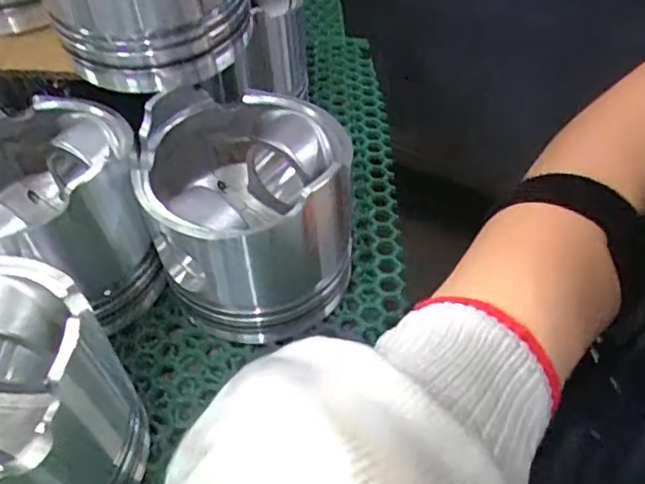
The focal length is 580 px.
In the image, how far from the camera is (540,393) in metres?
0.180

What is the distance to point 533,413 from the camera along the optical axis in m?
0.175

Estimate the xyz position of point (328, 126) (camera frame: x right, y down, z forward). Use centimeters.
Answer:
(0.3, -5.1, 26.0)

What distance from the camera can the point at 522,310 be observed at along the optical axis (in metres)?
0.232

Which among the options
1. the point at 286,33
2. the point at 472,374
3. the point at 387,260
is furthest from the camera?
the point at 286,33

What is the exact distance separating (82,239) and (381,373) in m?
0.167

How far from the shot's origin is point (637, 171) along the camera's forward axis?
27.7 cm

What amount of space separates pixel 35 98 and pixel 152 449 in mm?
170

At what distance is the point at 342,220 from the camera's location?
27.1 centimetres

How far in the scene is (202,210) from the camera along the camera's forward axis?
0.234m

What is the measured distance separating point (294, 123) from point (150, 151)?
66 millimetres

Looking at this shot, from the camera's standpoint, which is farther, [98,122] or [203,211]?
[98,122]

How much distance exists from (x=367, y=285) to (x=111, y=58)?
159 millimetres

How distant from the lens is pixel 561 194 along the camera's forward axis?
0.244 meters

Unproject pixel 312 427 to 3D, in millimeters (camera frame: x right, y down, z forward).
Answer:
(-2, 44, 138)

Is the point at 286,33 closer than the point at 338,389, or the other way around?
the point at 338,389

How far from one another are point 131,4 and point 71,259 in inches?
4.49

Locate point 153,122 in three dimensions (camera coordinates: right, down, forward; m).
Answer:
(-0.072, -0.051, 0.249)

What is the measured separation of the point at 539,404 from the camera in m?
0.178

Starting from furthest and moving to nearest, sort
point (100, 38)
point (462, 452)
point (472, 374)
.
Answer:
point (100, 38) → point (472, 374) → point (462, 452)

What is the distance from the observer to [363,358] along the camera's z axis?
16.0 cm

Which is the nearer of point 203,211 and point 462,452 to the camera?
point 462,452

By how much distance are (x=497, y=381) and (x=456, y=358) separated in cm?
1.3
